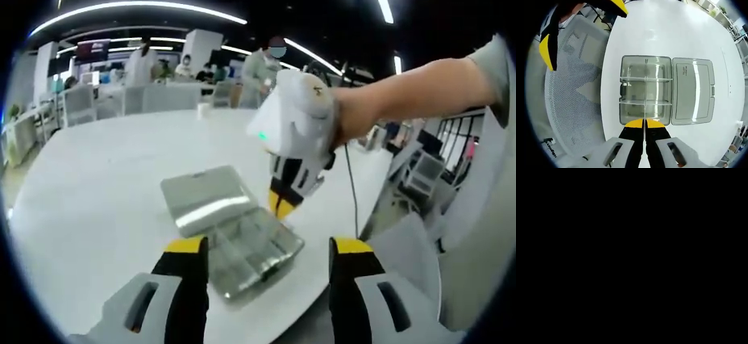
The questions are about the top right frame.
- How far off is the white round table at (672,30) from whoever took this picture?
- It's 21.4 cm away.
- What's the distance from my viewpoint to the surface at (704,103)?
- Around 12.5 cm.
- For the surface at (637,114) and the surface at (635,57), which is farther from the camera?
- The farther one is the surface at (637,114).
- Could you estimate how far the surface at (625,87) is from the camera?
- Maybe 18.4 cm.
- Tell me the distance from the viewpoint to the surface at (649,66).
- Roughly 20.8 cm from the viewpoint.
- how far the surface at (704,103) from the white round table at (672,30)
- Roughly 27.3 cm.
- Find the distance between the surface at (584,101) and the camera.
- Depth: 19.5 cm.
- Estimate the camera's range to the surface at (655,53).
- Close to 21.2 cm.
